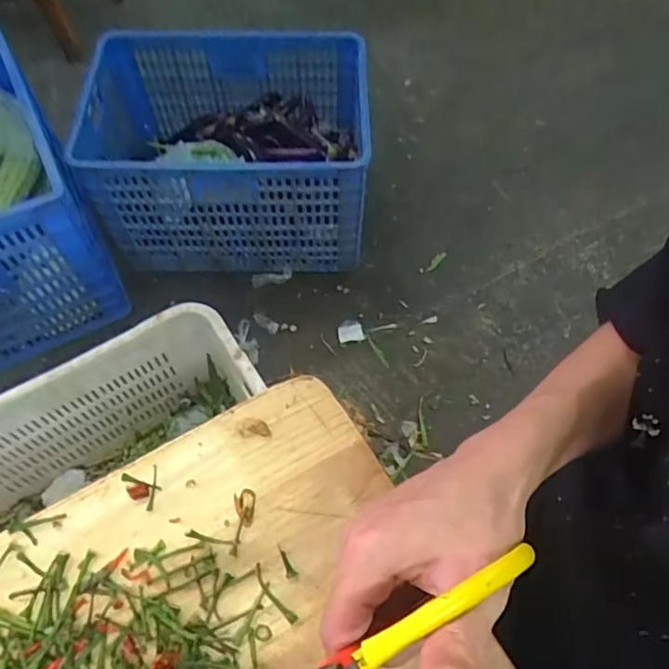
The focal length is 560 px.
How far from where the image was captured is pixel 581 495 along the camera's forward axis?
38.6 cm

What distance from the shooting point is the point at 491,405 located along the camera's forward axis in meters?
1.213

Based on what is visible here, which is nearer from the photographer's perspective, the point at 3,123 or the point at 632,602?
the point at 632,602

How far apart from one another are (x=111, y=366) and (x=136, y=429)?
222 mm

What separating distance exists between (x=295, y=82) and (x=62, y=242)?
0.733 m

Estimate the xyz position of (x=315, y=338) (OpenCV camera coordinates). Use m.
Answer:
(-0.045, 0.010, 1.319)

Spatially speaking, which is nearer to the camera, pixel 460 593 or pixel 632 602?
pixel 460 593

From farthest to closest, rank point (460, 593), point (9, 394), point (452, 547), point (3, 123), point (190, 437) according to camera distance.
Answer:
point (3, 123) → point (9, 394) → point (190, 437) → point (452, 547) → point (460, 593)

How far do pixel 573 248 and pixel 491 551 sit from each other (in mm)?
1337

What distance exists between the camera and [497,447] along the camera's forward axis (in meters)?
0.302

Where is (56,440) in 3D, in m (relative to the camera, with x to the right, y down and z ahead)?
(-0.524, 0.200, 1.052)

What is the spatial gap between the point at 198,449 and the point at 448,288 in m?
1.080

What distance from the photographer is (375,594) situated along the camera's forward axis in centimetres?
26.3

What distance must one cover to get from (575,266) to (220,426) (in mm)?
1234

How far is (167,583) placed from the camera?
359 mm

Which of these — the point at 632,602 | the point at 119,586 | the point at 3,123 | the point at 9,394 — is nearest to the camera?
the point at 632,602

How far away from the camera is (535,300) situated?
1345 mm

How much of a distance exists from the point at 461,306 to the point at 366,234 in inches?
11.80

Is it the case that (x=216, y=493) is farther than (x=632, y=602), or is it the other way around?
(x=216, y=493)

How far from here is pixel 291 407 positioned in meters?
0.418

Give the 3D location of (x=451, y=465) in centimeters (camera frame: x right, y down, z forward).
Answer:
(6.2, 7.0, 29.7)

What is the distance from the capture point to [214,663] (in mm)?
337

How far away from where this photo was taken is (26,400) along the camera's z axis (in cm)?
93.5
